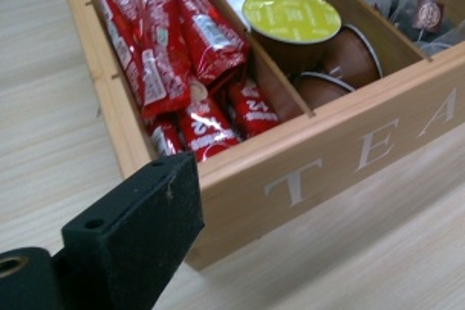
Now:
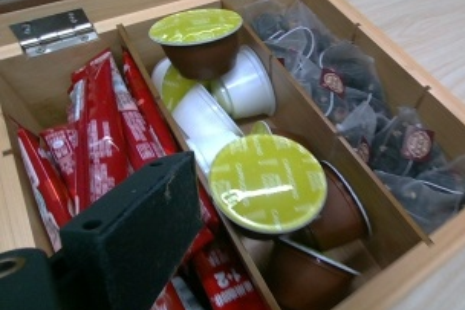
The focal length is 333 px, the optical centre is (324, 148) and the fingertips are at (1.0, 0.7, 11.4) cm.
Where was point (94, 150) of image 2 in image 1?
out of view
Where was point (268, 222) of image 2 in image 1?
[290, 36]
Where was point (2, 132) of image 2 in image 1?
out of view
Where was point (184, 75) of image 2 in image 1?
out of view
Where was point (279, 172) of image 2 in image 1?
[300, 10]
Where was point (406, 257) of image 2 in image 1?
[408, 67]
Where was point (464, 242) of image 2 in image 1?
[461, 62]
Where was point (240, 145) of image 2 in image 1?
out of view
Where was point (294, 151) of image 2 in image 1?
[314, 1]
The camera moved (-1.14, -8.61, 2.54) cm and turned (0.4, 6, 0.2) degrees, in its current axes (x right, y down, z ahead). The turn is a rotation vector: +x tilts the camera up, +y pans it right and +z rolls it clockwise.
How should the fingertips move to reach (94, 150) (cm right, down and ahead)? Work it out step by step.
Match in image 1: out of view, so can't triangulate
Depth by eye ~ 15.3 cm
Right of the camera = (x - centre x) * depth / focal length = (94 - 324) * 15.3 / 333 = -10.6 cm
Down from the camera = (y - centre y) * depth / focal length = (150 - 148) * 15.3 / 333 = 0.1 cm
From the fingertips = (right, down, depth) - fingertips = (-10.6, 0.1, 15.3) - (1.0, 0.7, 11.4) = (-11.6, -0.6, 3.9) cm
If I closed now, would that point be between the fingertips? no
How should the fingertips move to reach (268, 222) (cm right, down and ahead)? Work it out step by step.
Match in image 1: (290, 36)
Lens distortion: small
Without the rotation = (290, 36) rotated by (-0.4, -6, -0.2) degrees = (254, 37)
Disparity in y = 37 - 222 = -185 px
Pixels from centre = 37 - 148 = -111 px
Depth = (focal length * move down - pixels from centre * move ahead) / disparity = (333 * (-8.61) - (-111) * 2.54) / (-185) = (-2867.13 - (-281.94)) / (-185) = -2585.19 / (-185) = 14.0 cm
Right of the camera = (x - centre x) * depth / focal length = (268 - 324) * 14.0 / 333 = -2.4 cm
Down from the camera = (y - centre y) * depth / focal length = (222 - 148) * 14.0 / 333 = 3.1 cm
From the fingertips = (right, down, depth) - fingertips = (-2.4, 3.1, 14.0) - (1.0, 0.7, 11.4) = (-3.4, 2.4, 2.6) cm
If I closed now, would that point be between the fingertips? no
